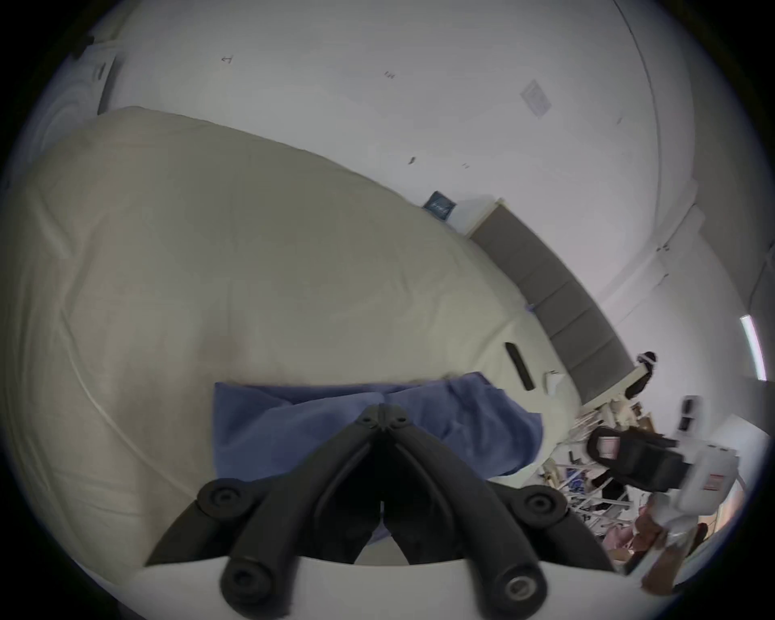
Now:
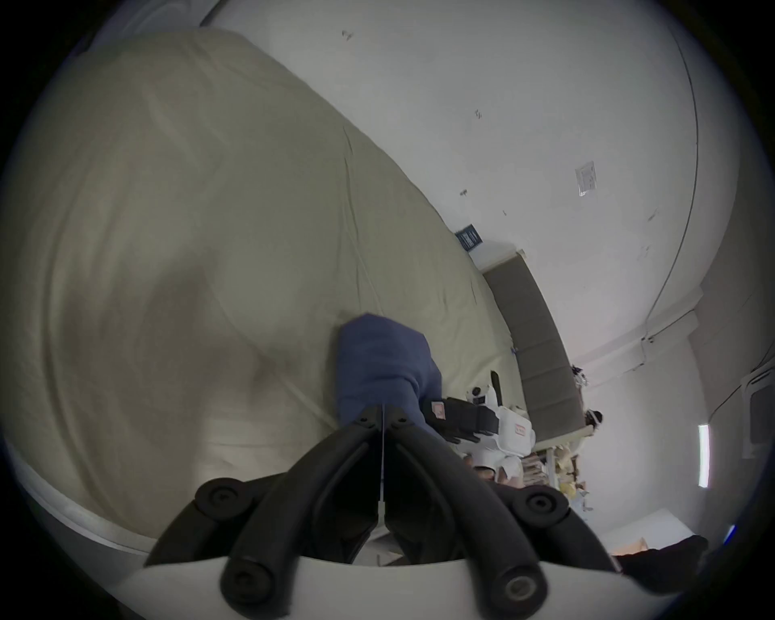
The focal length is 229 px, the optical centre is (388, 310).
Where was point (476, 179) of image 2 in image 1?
[420, 142]
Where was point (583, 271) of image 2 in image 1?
[574, 198]
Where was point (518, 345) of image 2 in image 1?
[532, 300]
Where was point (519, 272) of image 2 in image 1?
[507, 222]
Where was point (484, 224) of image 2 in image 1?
[450, 185]
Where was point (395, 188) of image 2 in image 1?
[320, 181]
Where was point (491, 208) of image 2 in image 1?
[449, 166]
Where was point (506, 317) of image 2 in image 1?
[509, 274]
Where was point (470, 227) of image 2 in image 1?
[436, 193]
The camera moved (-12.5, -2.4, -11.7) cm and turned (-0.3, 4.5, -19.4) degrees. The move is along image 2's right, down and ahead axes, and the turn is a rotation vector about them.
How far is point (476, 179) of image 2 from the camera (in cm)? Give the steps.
Same point in image 1: (420, 142)
Lens distortion: too large to triangulate
Estimated depth: about 101.2 cm
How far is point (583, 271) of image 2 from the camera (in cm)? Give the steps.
Same point in image 1: (574, 198)
Lens distortion: too large to triangulate
Estimated depth: about 155.8 cm
